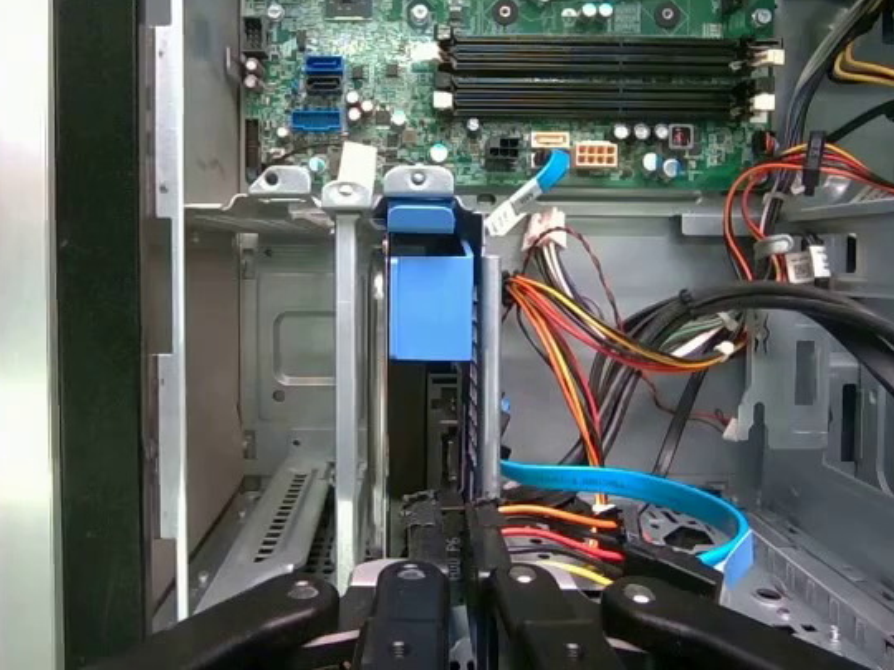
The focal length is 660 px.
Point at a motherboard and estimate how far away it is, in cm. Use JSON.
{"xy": [475, 25], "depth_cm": 30.4}
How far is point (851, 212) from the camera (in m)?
0.244
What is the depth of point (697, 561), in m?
0.121
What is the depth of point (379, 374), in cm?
17.1
